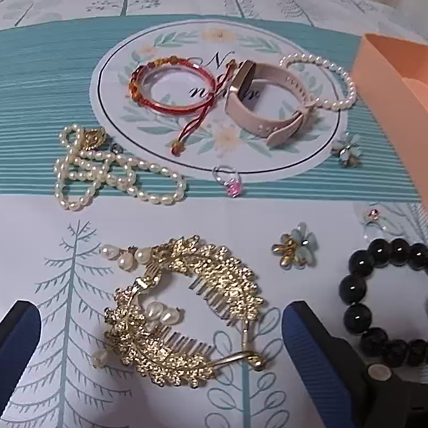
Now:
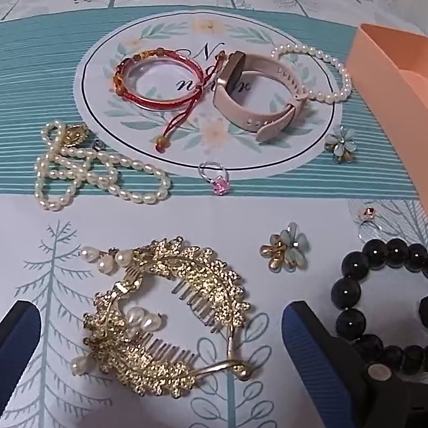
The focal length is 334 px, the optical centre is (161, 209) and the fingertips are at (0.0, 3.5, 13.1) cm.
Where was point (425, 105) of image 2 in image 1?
[427, 112]
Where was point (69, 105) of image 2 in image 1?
[86, 110]
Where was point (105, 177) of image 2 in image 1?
[124, 179]
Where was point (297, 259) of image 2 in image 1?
[307, 257]
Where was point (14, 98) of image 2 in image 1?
[30, 102]
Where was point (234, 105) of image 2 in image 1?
[245, 111]
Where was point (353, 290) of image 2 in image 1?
[359, 286]
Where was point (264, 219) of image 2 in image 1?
[275, 219]
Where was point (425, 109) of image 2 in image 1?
[426, 116]
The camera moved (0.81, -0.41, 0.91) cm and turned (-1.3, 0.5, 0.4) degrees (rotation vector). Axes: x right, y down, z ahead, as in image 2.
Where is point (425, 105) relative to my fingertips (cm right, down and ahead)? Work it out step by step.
In image 1: (427, 112)
Lens distortion: too large to triangulate
Depth by eye ≈ 16.5 cm
Right of the camera ≈ 17.9 cm
Down from the camera ≈ -7.0 cm
Offset = (right, down, depth) - fingertips = (17.9, -7.0, 16.5) - (0.0, 3.5, 13.1) = (17.9, -10.5, 3.4) cm
Between the fingers? no
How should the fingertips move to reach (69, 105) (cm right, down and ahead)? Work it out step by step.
In image 1: (86, 110)
Lens distortion: too large to triangulate
Depth by eye ≈ 23.5 cm
Right of the camera ≈ -6.9 cm
Down from the camera ≈ -7.8 cm
Offset = (right, down, depth) - fingertips = (-6.9, -7.8, 23.5) - (0.0, 3.5, 13.1) = (-6.9, -11.3, 10.4) cm
Between the fingers? no
